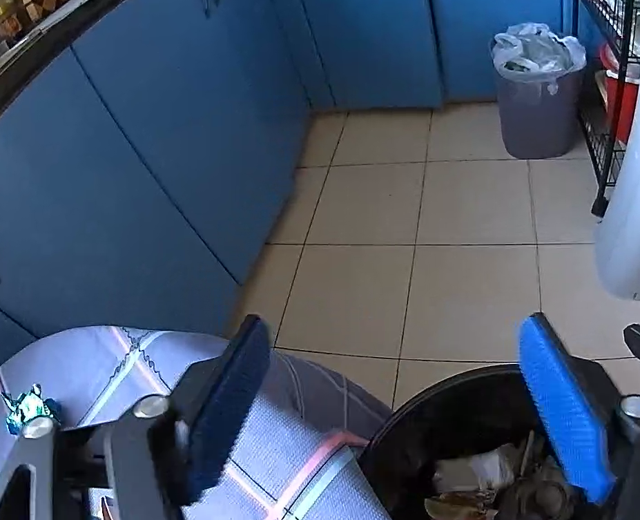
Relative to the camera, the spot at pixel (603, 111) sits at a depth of 0.915 meters.
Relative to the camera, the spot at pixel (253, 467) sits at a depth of 0.232 meters.
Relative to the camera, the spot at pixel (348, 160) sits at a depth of 1.289 meters.
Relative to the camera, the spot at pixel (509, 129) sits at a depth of 1.041 meters.
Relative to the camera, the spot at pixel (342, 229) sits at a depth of 1.135 meters.
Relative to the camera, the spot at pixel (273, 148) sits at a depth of 1.166 meters.
